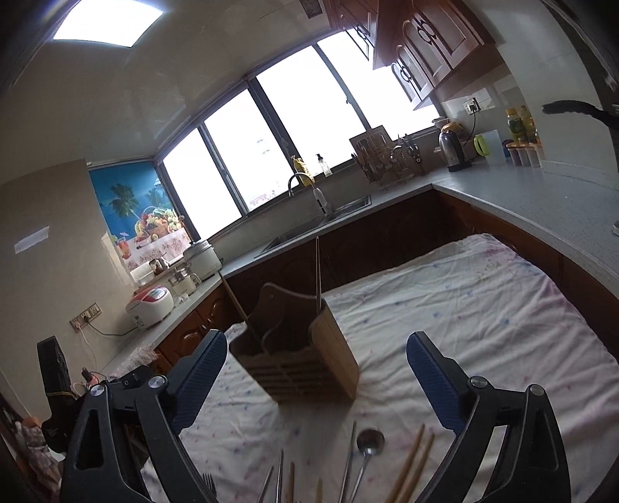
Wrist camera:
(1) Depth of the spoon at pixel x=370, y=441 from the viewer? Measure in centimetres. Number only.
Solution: 21.5
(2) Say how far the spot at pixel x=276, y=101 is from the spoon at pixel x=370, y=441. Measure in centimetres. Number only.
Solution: 222.9
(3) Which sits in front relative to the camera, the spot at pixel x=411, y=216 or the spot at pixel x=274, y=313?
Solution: spot at pixel x=274, y=313
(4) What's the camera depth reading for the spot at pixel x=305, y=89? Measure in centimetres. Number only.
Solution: 161.3
